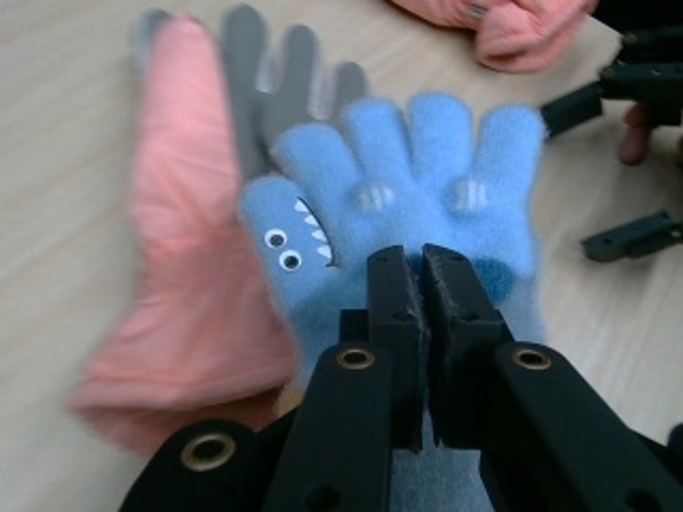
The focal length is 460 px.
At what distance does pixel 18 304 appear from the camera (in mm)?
186

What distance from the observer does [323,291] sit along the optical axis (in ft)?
0.392

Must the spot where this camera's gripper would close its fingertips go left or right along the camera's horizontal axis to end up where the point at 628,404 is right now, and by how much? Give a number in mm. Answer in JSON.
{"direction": "right", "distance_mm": 113}

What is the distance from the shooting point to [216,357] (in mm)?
156

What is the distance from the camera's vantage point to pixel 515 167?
0.135m

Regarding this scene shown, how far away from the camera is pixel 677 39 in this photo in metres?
0.223

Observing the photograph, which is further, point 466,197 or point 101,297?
point 101,297

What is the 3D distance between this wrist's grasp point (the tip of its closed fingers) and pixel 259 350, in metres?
0.067

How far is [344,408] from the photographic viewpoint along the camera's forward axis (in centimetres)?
6.1

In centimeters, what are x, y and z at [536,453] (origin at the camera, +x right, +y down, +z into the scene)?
(2.4, 2.4, 5.5)

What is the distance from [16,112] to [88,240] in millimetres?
81

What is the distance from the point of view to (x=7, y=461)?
16.1cm

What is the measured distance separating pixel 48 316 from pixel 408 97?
8.42 inches

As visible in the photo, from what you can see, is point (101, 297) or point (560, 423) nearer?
point (560, 423)

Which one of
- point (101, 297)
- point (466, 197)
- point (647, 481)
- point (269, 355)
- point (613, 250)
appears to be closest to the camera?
point (647, 481)

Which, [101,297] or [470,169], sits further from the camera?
[101,297]

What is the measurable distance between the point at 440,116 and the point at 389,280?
0.264ft

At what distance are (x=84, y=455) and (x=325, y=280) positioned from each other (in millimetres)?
114

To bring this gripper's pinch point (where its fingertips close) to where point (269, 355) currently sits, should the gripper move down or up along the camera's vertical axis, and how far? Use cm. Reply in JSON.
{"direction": "down", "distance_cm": 2.5}

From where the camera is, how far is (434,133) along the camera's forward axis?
146mm

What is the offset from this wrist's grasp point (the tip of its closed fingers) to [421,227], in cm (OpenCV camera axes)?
(0.4, -1.5, 1.1)

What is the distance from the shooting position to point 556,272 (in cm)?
23.1

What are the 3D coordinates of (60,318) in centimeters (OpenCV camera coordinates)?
(-10.8, 2.4, 18.6)

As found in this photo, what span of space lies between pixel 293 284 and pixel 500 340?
0.059 m

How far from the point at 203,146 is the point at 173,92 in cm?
2.4

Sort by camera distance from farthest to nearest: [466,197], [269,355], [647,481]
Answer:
[269,355] → [466,197] → [647,481]

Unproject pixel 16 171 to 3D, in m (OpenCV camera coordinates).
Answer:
(-0.143, -0.037, 0.213)
